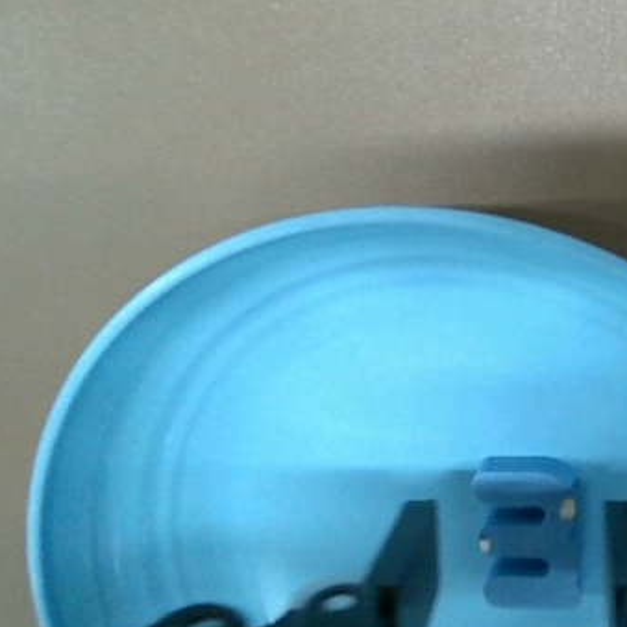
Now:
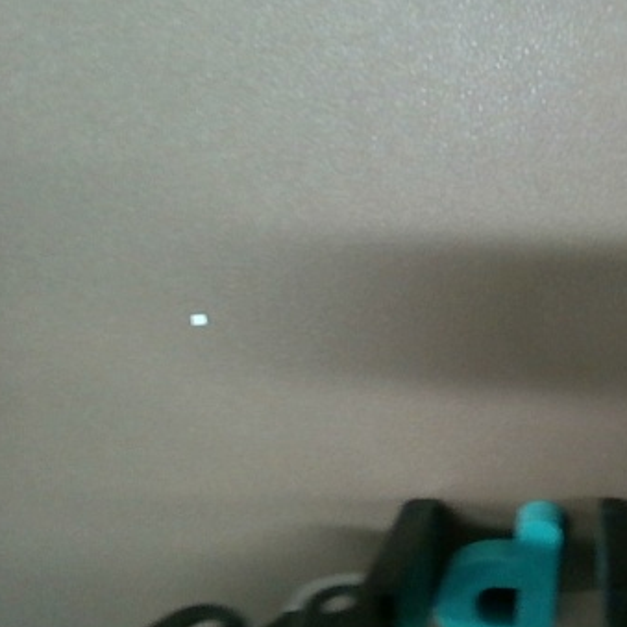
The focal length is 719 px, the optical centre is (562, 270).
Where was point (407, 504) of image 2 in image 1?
moved
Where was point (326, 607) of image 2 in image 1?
on the gripper
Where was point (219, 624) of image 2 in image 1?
on the gripper
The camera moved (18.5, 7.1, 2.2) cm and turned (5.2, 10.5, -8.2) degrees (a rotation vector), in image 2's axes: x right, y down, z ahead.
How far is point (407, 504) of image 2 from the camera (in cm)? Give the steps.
Same point in image 1: it moved, so can't triangulate
Estimated depth ~ 15.4 cm
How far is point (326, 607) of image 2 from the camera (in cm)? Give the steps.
Same point in image 1: it moves with the camera, so can't triangulate
Estimated depth ~ 11.5 cm
